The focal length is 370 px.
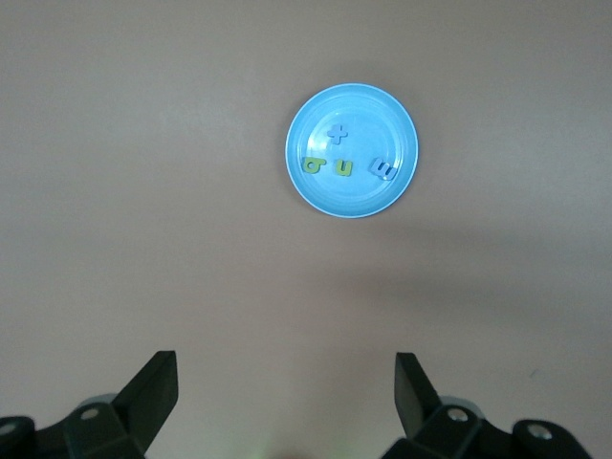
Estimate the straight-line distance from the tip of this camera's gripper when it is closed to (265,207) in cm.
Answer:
45.5

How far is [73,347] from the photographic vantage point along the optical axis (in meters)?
0.659

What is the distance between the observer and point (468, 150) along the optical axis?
57.5 centimetres

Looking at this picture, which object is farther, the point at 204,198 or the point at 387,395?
the point at 387,395

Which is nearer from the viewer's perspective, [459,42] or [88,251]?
[459,42]

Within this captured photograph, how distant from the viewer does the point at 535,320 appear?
0.619m

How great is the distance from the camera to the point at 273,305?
63.2cm

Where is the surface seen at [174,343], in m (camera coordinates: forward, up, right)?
(0.651, -0.194, -0.237)

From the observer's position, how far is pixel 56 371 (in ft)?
2.194

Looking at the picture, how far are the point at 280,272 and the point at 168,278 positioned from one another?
192 mm

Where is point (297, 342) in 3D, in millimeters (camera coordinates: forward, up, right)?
(642, -189, -19)

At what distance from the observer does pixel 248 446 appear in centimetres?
68.1

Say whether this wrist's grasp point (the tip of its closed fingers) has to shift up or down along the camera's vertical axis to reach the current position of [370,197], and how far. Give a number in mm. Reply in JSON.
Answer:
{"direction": "up", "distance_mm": 119}

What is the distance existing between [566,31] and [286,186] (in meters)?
0.474

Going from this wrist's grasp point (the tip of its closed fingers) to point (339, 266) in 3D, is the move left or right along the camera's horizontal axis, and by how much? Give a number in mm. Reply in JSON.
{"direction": "right", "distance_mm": 61}

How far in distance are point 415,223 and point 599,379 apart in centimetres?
42.3

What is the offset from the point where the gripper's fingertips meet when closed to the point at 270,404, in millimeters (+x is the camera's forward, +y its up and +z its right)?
(500, -244, -60)

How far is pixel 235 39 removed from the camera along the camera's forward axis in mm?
560

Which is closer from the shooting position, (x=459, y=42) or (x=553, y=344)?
(x=459, y=42)

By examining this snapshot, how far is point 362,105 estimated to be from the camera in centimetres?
56.2

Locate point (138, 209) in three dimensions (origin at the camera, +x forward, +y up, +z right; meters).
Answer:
(0.612, 0.039, -0.283)

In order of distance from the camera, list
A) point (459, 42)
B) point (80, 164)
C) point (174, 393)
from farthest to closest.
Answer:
point (80, 164) → point (459, 42) → point (174, 393)

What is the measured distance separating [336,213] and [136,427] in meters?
0.479

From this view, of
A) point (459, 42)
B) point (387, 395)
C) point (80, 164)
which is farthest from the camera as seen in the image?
point (387, 395)

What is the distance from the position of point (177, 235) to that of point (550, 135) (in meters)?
0.614

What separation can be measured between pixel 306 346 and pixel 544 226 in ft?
1.440

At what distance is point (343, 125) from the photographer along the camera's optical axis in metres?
0.571
